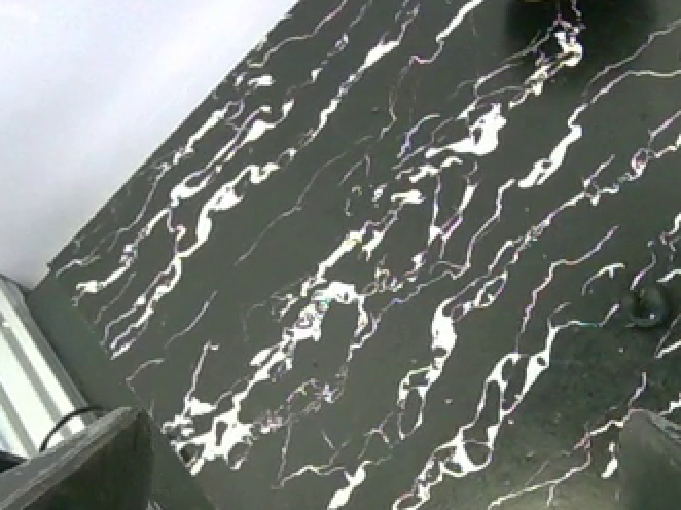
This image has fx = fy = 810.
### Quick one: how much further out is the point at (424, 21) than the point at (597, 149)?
119 millimetres.

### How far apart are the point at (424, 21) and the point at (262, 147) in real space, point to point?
152 millimetres.

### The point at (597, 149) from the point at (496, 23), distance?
137 millimetres.

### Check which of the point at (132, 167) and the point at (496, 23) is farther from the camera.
The point at (132, 167).

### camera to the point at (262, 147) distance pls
624 millimetres.

